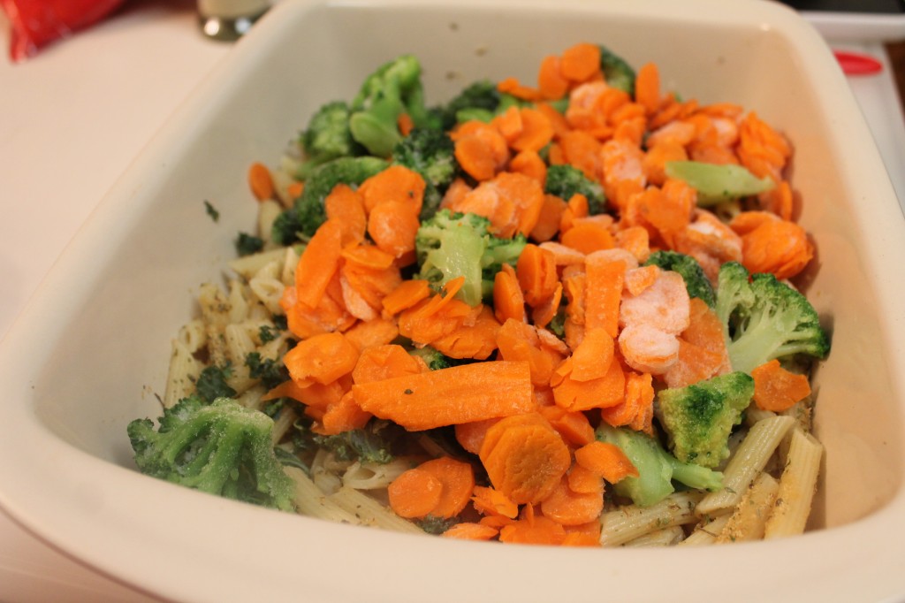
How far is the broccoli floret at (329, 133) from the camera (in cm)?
66.8
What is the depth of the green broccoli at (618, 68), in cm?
68.0
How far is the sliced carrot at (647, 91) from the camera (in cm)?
67.6
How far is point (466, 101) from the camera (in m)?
0.699
